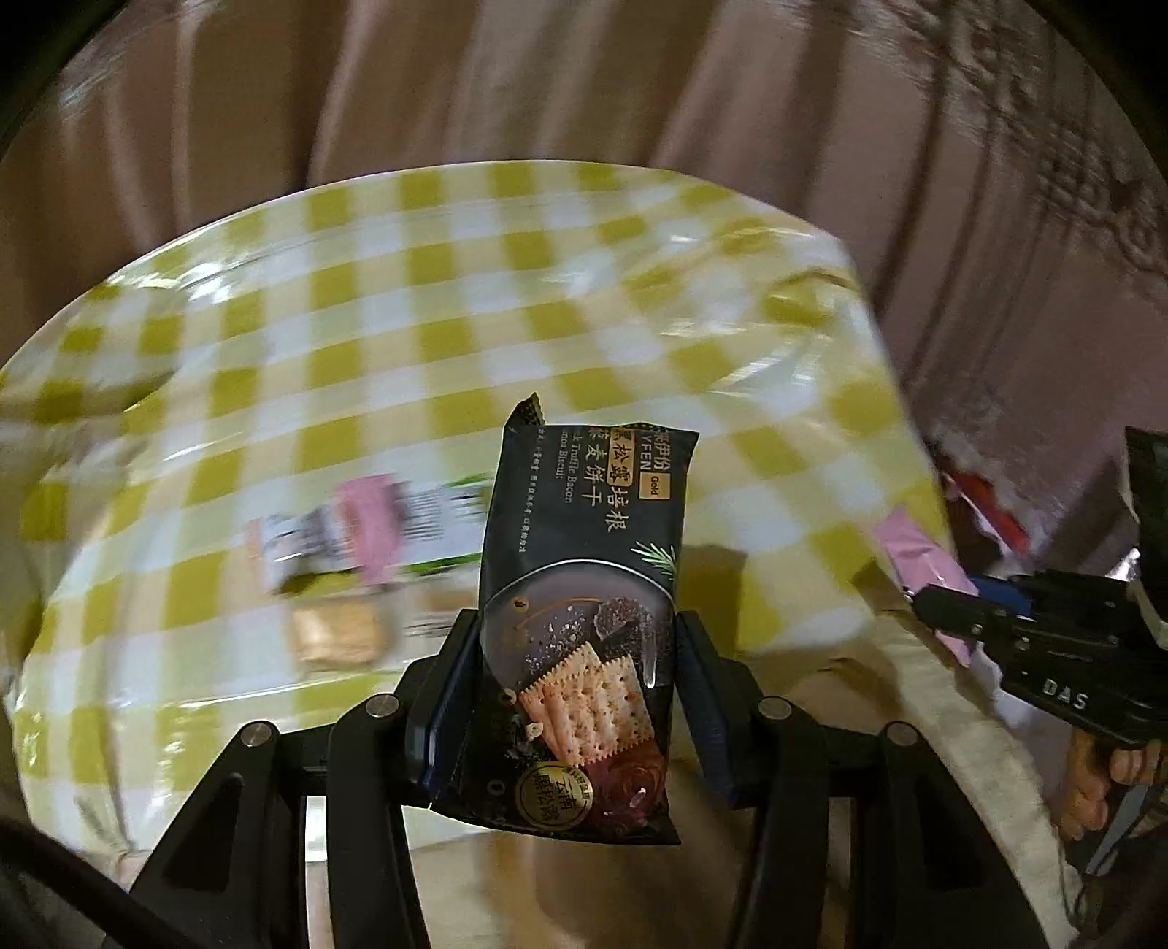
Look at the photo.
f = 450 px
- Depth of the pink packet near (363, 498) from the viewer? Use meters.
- 0.249 m
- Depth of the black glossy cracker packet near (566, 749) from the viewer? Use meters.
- 0.088 m
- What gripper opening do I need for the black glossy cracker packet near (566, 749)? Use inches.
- 1.8 in
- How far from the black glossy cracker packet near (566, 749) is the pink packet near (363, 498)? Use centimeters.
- 21.2 cm
